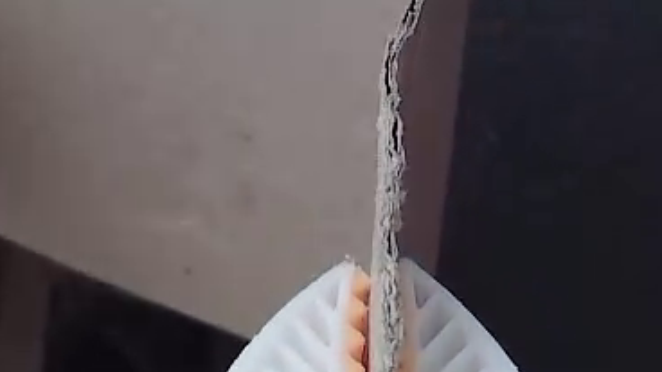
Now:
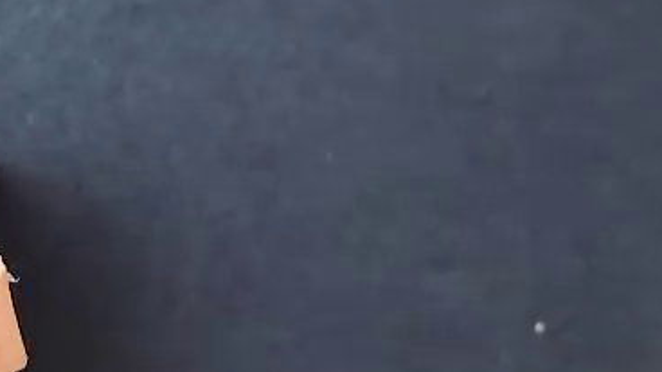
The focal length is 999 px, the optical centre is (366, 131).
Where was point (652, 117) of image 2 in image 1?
out of view
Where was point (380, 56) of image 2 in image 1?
out of view
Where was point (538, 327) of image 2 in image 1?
out of view
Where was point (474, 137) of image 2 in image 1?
out of view
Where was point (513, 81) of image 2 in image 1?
out of view
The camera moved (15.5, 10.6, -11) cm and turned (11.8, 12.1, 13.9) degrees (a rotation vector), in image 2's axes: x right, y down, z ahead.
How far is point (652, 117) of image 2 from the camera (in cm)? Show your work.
Same point in image 1: out of view, so can't triangulate
Estimated depth ≈ 35.1 cm
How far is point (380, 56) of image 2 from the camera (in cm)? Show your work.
Same point in image 1: out of view, so can't triangulate
Estimated depth ≈ 36.8 cm
